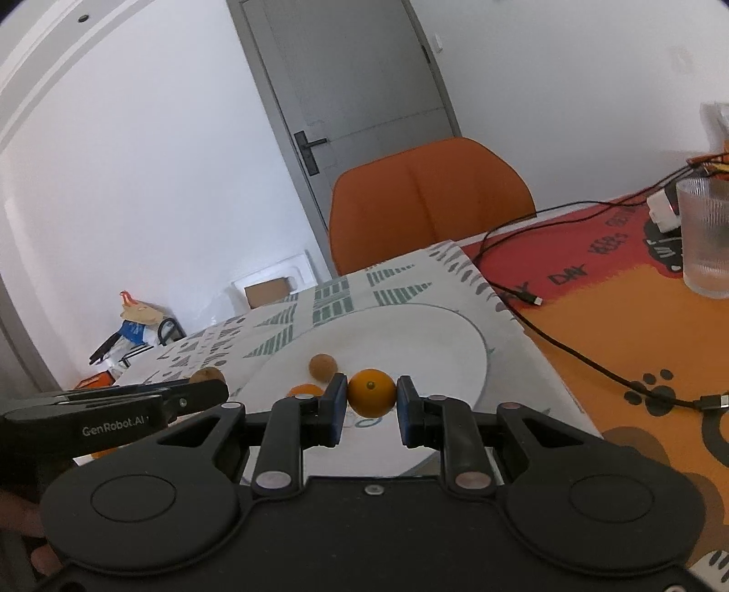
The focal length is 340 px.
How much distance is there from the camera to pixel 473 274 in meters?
0.363

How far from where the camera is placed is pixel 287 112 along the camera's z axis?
1.438 metres

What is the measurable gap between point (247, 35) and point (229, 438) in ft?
6.223

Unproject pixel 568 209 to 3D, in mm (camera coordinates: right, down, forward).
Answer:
(343, -163, 518)

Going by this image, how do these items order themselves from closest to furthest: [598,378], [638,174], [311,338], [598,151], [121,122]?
[598,378] < [311,338] < [638,174] < [598,151] < [121,122]

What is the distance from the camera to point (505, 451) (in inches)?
2.97

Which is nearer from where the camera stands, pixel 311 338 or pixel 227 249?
pixel 311 338

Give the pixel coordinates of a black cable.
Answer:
[570, 351]

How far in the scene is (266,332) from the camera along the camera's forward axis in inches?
17.75

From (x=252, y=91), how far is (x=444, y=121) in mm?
976

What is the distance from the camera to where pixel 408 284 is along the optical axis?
0.432 metres

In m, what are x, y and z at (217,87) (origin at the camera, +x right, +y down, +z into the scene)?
(-0.801, -1.087, 1.341)

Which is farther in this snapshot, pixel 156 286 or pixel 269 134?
pixel 156 286

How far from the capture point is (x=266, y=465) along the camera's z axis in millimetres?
60

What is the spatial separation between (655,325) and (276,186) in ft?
5.451

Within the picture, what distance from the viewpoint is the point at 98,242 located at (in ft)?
5.139

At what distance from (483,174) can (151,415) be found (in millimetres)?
770

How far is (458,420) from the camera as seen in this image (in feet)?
0.273
